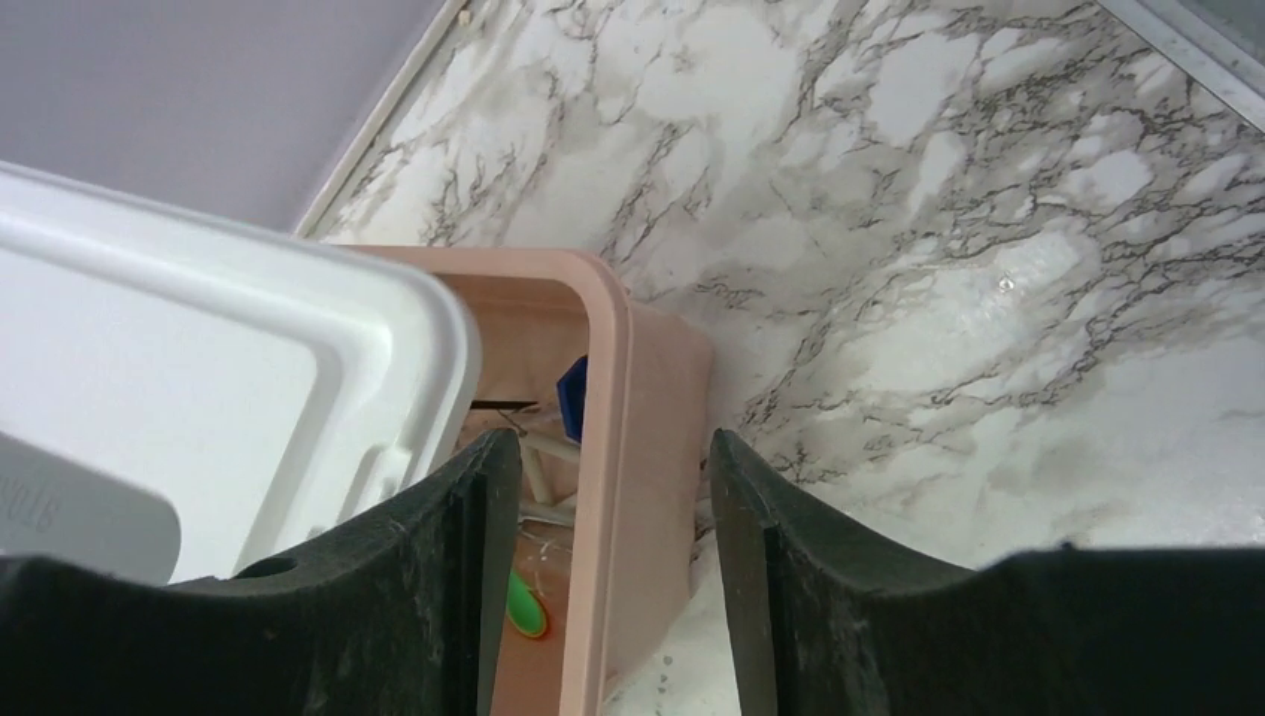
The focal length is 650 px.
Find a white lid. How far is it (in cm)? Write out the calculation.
Location: (239, 364)
Edges: (178, 514), (250, 228)
Apparent size = sqrt((250 - 178)^2 + (514 - 228)^2) = 295 px
True size ≈ 9.4 cm
Depth = focal length * true size / apparent size = 650 * 9.4 / 295 = 20.7 cm
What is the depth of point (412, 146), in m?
0.493
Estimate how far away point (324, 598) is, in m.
0.058
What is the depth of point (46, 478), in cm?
21.1
